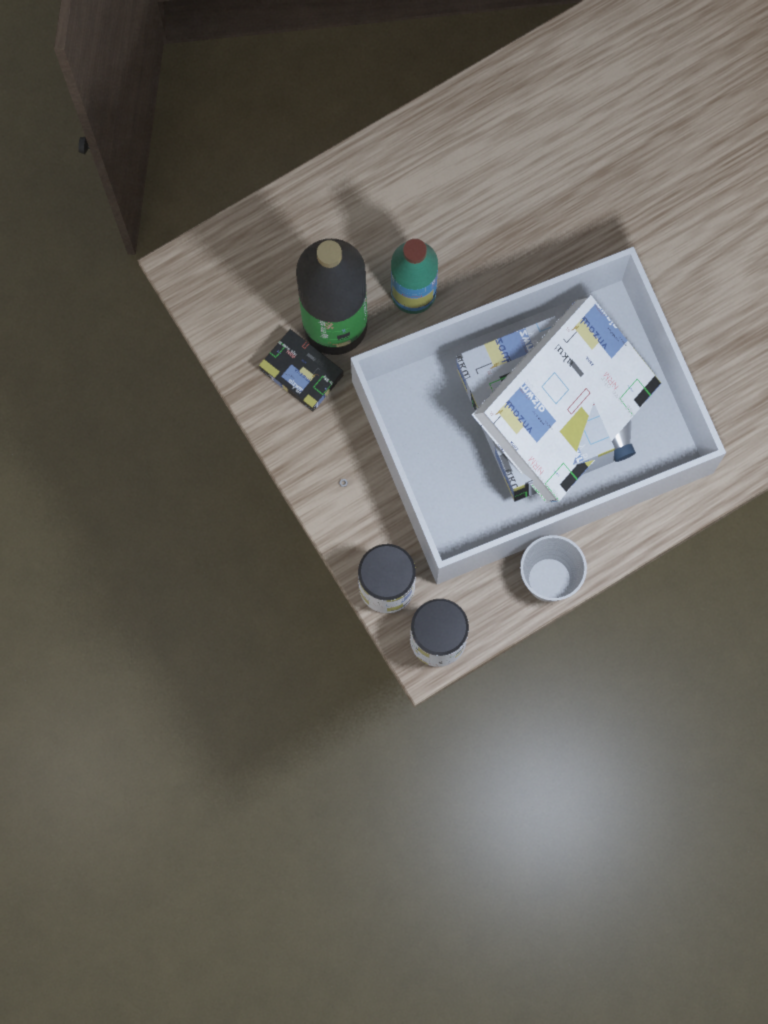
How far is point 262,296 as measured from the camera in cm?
313.6

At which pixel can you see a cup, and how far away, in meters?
(553, 568), 3.054 meters

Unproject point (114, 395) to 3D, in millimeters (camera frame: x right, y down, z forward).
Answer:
(-461, -199, 3941)

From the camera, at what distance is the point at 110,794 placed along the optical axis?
12.479 ft

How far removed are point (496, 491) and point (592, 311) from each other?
275 millimetres

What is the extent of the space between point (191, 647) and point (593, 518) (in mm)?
1028

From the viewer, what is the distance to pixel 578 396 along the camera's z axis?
9.776 ft

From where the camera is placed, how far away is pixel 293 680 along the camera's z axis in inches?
151.23

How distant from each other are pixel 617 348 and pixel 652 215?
0.25 meters

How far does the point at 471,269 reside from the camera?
314.3 cm

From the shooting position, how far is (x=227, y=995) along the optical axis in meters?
3.74

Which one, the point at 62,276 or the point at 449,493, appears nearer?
the point at 449,493

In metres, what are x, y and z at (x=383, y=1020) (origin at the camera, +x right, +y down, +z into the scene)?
(-0.001, 0.823, 3.729)

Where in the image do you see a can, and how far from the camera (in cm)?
[386,578], 294.5 cm

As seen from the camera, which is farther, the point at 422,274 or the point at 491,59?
the point at 491,59

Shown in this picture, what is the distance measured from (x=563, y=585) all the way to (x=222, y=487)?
100.9 centimetres

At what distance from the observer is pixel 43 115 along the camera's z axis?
4.04 m

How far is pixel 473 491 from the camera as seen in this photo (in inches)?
121.13

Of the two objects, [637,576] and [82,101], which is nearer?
[82,101]
